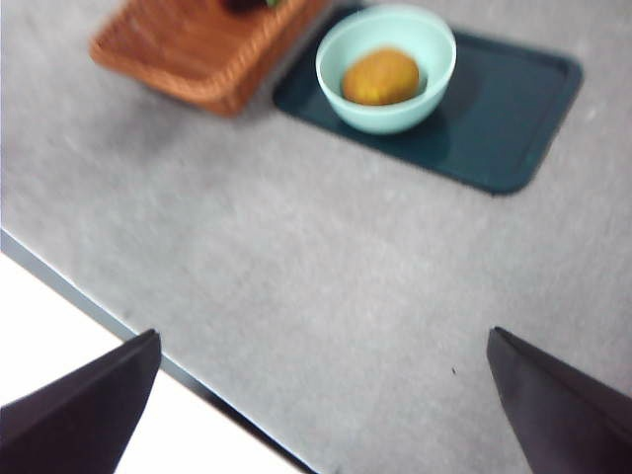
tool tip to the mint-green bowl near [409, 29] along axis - 0.352 m
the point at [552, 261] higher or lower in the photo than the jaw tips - Higher
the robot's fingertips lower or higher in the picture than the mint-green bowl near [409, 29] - Lower
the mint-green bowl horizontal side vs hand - Right
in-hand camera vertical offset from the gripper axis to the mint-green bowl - Up 0.101 m
